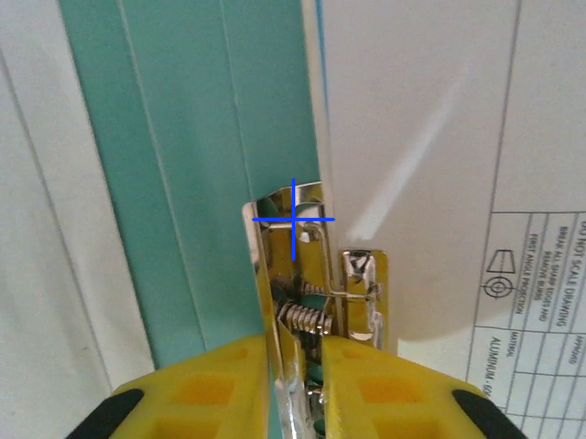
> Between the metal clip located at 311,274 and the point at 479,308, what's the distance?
approximately 3.9cm
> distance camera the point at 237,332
approximately 9.7cm
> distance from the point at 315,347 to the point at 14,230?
approximately 8.7cm
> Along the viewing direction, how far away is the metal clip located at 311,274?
approximately 8.0cm
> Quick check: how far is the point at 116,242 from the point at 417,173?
approximately 7.7cm
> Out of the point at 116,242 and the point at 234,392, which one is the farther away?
the point at 116,242
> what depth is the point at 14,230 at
approximately 9.7cm
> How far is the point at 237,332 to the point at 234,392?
approximately 3.3cm
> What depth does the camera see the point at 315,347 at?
approximately 8.2cm
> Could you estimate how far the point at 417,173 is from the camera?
approximately 7.0cm
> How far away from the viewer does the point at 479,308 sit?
approximately 8.0cm
